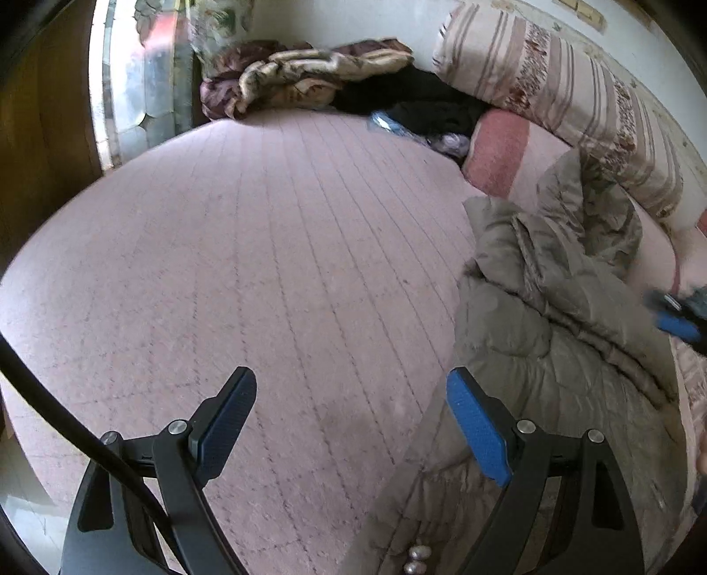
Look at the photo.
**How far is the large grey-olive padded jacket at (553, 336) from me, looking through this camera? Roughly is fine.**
20cm

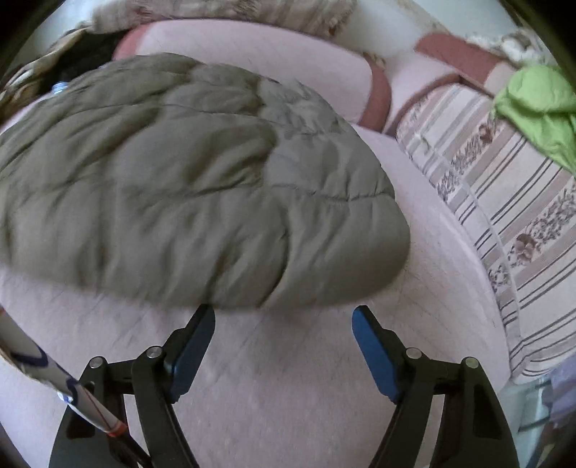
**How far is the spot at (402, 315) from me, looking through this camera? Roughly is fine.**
20cm

